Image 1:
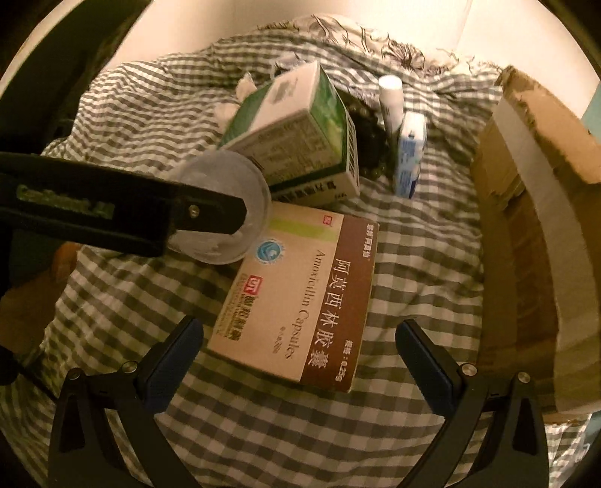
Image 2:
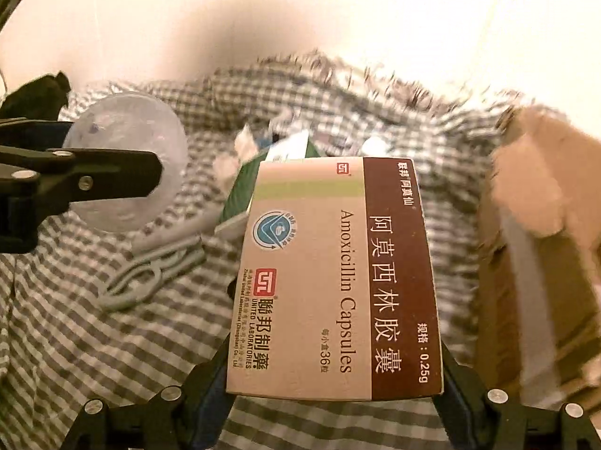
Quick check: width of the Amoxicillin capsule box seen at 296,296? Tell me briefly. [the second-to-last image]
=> Just about 6.4 centimeters.
